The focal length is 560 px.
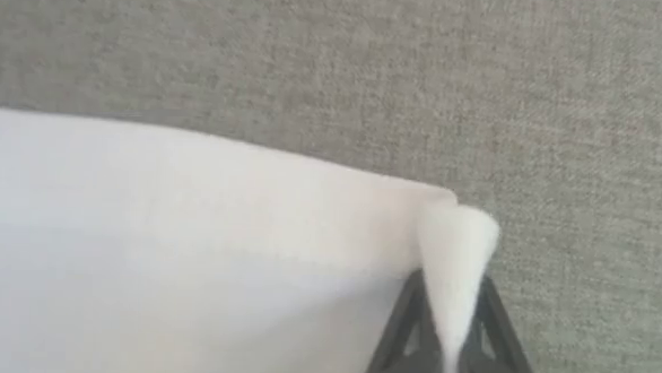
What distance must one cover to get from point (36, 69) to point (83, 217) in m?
0.03

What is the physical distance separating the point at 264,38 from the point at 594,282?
0.08 m

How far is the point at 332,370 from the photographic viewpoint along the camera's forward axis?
0.10 metres

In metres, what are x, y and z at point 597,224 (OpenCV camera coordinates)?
(0.051, 0.007, 0.101)

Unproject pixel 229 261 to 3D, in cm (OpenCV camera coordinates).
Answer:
(-1.8, 1.4, 10.4)

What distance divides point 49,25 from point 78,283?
0.05m

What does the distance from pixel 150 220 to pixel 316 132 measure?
0.111 feet

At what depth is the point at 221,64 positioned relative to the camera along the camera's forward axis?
0.367 ft

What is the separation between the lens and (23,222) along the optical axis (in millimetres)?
108

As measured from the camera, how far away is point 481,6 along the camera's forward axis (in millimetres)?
113

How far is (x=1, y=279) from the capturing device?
10.6 centimetres

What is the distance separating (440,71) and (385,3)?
0.02 m

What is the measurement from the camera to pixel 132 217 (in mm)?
107

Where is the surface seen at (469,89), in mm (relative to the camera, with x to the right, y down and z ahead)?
(27, -19, 108)

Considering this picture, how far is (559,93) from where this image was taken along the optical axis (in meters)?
0.11

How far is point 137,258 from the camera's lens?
0.346 feet

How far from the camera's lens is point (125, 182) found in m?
0.11

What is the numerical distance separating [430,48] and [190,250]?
60mm
